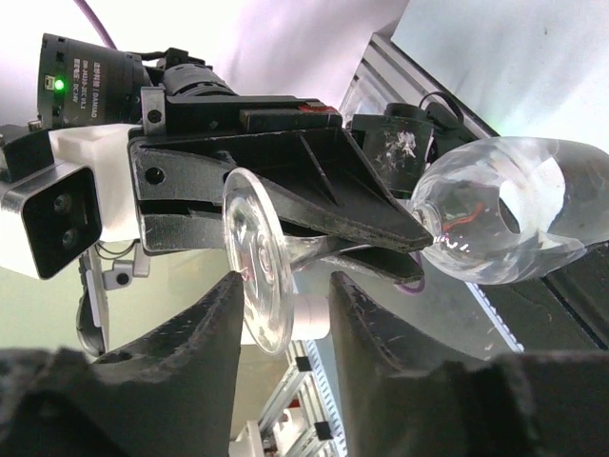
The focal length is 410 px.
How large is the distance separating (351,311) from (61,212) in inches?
5.26

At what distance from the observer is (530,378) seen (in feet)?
0.108

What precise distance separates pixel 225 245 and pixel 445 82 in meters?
0.431

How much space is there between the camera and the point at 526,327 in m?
0.382

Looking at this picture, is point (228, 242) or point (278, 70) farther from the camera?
point (278, 70)

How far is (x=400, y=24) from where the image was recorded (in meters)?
0.598

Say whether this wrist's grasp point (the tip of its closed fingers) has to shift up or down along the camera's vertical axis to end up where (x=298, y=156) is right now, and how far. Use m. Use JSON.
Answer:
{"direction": "up", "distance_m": 0.052}

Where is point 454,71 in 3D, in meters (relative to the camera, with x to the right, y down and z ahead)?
(0.178, -0.187, 0.495)

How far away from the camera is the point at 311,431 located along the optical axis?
68.9 centimetres

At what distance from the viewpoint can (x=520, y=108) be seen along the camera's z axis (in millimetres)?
412

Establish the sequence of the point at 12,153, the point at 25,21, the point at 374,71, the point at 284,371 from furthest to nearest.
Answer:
the point at 284,371 > the point at 374,71 > the point at 25,21 > the point at 12,153

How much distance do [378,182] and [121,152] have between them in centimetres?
11.5

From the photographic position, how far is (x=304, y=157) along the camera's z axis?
0.191m

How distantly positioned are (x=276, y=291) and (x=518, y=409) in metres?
0.105

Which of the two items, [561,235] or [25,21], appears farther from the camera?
[25,21]

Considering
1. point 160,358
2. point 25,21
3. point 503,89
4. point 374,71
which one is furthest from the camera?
point 374,71

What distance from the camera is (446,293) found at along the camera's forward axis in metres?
0.474

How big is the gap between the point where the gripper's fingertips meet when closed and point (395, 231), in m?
0.046

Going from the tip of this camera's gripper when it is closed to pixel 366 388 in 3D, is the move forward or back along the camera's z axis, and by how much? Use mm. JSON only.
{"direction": "back", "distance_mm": 73}

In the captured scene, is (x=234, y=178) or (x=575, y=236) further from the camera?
(x=575, y=236)

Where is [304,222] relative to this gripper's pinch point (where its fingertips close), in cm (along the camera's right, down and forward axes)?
(0.7, -2.1, 1.5)

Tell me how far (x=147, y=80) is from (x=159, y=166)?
105 mm

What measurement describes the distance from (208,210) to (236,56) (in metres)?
0.512

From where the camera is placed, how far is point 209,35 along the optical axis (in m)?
0.587

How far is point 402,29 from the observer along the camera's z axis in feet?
1.947

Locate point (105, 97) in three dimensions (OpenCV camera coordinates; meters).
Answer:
(-0.110, -0.072, 0.221)

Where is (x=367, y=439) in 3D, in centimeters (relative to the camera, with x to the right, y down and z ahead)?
(1.2, 3.9, 7.6)
